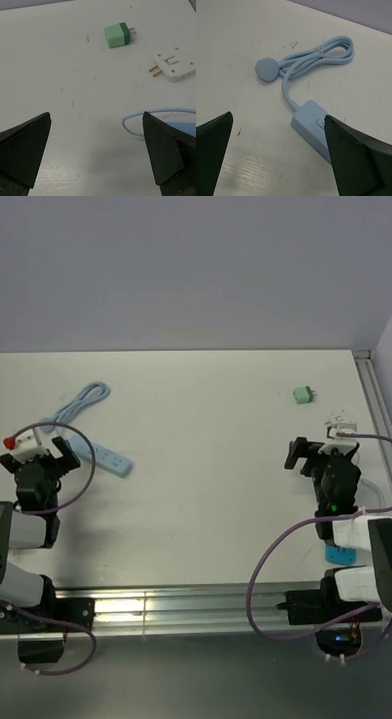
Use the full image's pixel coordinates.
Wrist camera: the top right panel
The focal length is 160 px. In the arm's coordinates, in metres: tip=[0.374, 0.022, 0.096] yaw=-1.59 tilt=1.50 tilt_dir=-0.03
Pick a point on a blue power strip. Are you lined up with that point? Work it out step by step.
Blue power strip: at (314, 128)
Spot straight below the gripper: (268, 147)
Gap right in the picture ≈ 0.057 m
Gap up in the picture ≈ 0.020 m
Picture right, in the arm's axes = (cos(yaw), sin(yaw)) = (cos(-1.59), sin(-1.59)) = (-0.019, -1.000)
Picture up, in the arm's axes = (-sin(yaw), cos(yaw)) = (1.000, -0.019)
Move = gap right * picture right + gap up * picture up = 0.057 * (-0.019, -1.000) + 0.020 * (1.000, -0.019) = (0.019, -0.057) m
Goal = tip + move = (0.374, 0.022) + (0.019, -0.057) = (0.393, -0.035) m
Distance to move = sqrt(0.019^2 + (-0.057)^2) = 0.060 m
Lined up (within 0.02 m)? 0.060 >= 0.02, so no
